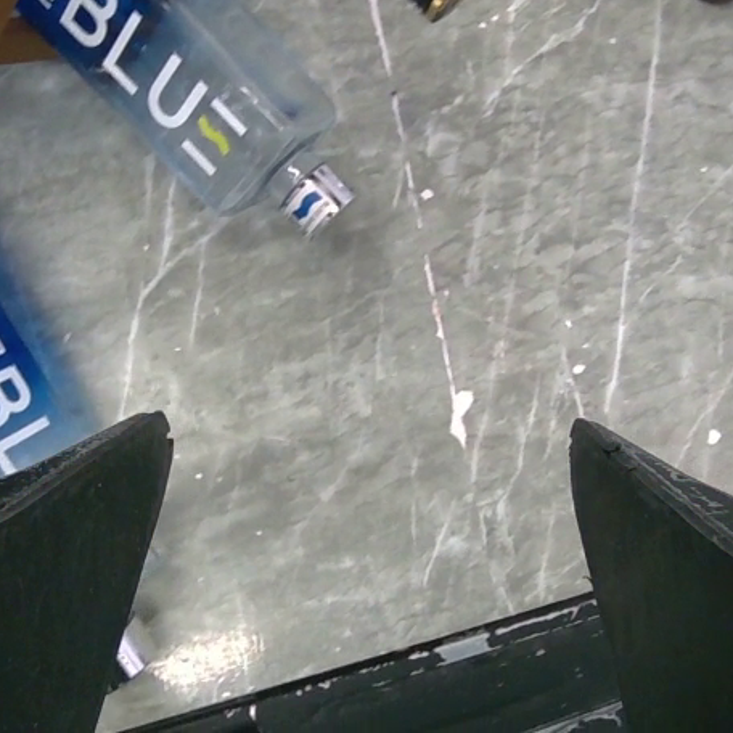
[request] Is the blue-labelled bottle located at column 179, row 57 to your left, gripper-wise?
[reply] yep
[request] How far should the end effector advance along its axis to be level with the blue-labelled bottle located at column 179, row 57?
[reply] 195mm
